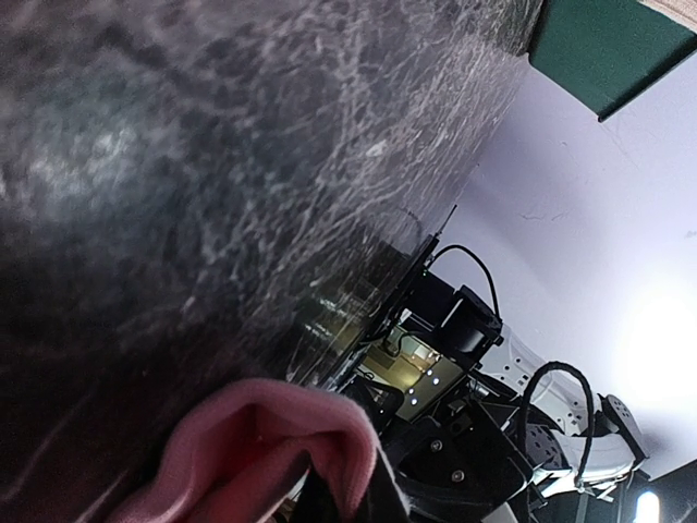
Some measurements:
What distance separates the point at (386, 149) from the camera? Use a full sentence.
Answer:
The distance from the camera to the point at (386, 149) comes out to 3.4 inches.
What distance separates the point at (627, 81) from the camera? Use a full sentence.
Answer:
The distance from the camera to the point at (627, 81) comes out to 6.8 inches.
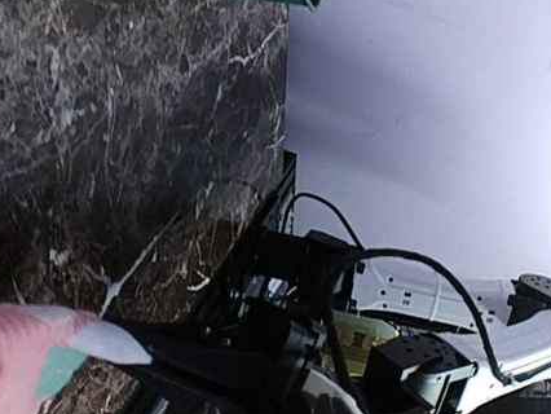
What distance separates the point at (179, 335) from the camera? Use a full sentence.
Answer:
The distance from the camera to the point at (179, 335) comes out to 8.6 inches.
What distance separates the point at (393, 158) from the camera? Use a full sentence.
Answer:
The distance from the camera to the point at (393, 158) comes out to 27.7 inches.
